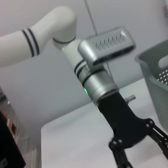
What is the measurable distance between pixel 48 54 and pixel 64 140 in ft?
1.00

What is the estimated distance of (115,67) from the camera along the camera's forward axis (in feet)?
2.69

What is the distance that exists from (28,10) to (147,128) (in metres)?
0.54

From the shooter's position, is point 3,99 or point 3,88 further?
point 3,99

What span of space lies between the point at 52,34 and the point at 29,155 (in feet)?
5.78

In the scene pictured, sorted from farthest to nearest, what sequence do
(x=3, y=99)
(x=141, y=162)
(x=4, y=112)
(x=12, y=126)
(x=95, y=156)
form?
(x=3, y=99), (x=4, y=112), (x=12, y=126), (x=95, y=156), (x=141, y=162)

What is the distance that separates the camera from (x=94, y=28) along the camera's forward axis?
29.79 inches

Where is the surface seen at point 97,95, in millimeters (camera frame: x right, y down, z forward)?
(26, 22, 401)

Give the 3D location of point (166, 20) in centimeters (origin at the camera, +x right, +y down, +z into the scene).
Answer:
(30.4, -23.6, 78.4)

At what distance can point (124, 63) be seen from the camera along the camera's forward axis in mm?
822

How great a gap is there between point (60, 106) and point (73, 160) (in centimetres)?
30.2

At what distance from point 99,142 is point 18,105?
1.229 ft

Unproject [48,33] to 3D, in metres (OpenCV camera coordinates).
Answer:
(-0.077, -0.111, 0.466)

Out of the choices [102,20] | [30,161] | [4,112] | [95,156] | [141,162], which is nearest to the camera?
[141,162]

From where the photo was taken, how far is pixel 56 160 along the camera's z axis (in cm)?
59.0

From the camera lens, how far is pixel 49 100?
0.81m

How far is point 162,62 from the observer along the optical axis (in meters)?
0.85

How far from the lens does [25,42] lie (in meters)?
0.45

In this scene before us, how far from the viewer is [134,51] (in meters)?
0.81

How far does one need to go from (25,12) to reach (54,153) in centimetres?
45.2

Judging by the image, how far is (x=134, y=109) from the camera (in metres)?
0.65

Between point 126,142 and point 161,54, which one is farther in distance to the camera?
point 161,54

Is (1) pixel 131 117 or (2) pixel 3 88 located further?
(2) pixel 3 88
